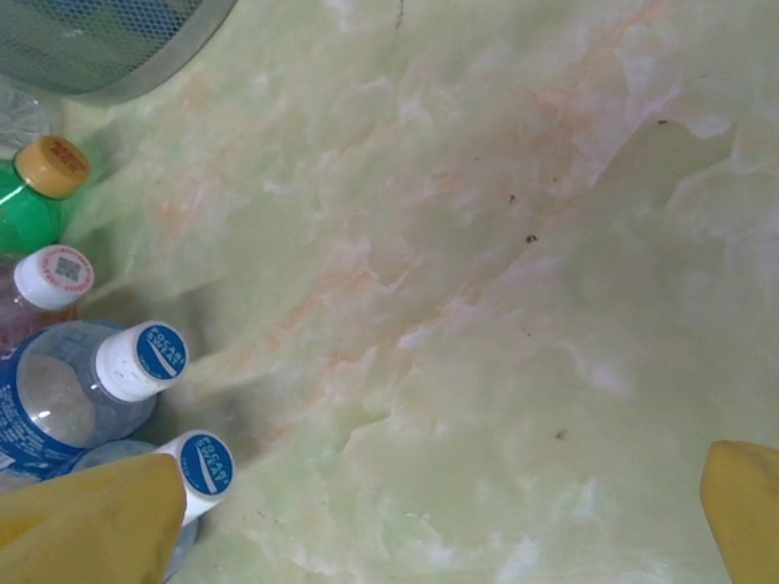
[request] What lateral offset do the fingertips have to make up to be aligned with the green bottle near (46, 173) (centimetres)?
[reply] Left by 20.5 cm.
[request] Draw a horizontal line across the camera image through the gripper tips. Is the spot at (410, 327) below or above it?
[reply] Above.
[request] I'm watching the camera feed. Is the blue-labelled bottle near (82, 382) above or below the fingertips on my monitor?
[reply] Above.
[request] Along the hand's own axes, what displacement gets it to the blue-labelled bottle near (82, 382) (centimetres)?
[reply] Left by 14.9 cm, then down by 6.2 cm, then forward by 10.8 cm.
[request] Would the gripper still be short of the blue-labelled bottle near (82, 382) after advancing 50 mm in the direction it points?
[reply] Yes.
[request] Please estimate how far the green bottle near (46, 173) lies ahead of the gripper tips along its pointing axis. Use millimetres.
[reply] 199 mm.
